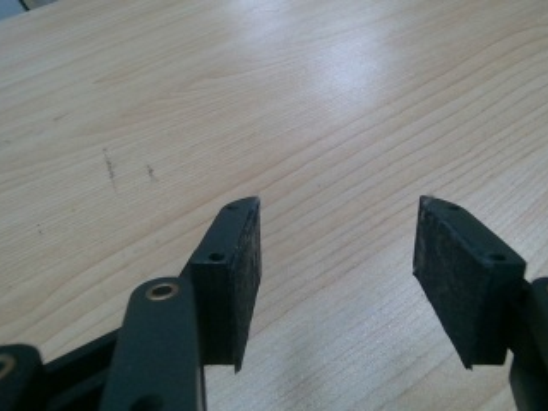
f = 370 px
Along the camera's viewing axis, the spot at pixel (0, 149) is 25.5 centimeters out.
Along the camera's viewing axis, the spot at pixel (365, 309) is 14.8 centimeters out.
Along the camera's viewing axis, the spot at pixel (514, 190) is 16.8 centimeters out.
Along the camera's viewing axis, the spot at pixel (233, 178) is 20.4 centimeters out.
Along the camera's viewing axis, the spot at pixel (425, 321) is 14.1 centimeters out.
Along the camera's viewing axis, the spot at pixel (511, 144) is 18.5 centimeters out.
